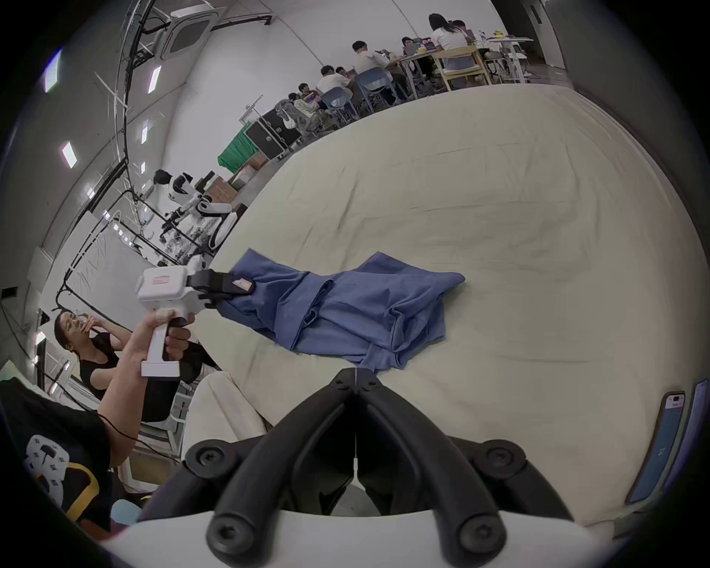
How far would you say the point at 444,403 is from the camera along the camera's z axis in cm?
20.7

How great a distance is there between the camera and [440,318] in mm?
260

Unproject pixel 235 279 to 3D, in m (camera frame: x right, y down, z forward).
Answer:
(-0.205, -0.008, 0.324)

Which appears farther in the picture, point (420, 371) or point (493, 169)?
point (493, 169)

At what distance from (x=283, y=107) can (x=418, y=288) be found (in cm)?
396.6

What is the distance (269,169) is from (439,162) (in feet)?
19.489

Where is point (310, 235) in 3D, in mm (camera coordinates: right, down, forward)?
(-119, -132, 547)

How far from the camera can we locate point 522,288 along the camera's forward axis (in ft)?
0.711

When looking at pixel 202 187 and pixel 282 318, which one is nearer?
pixel 282 318

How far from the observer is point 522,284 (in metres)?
0.219

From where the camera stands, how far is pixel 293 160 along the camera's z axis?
1.312m

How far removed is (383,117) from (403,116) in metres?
0.182

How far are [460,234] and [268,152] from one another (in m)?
5.941

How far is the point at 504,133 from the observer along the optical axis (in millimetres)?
365

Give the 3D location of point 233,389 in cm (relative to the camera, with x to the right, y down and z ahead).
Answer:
(-28.0, 24.2, 39.3)

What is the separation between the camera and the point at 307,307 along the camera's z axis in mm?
348

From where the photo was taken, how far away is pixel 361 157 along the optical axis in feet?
2.181

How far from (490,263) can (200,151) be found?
10094 millimetres

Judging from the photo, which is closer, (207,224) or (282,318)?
(282,318)

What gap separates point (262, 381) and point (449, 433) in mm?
357

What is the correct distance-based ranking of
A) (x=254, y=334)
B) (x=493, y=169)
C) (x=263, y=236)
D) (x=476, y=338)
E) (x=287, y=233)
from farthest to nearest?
(x=263, y=236) → (x=287, y=233) → (x=254, y=334) → (x=493, y=169) → (x=476, y=338)

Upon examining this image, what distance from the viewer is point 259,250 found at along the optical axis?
2.295ft

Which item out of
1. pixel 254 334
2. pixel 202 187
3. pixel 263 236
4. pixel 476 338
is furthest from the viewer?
pixel 202 187
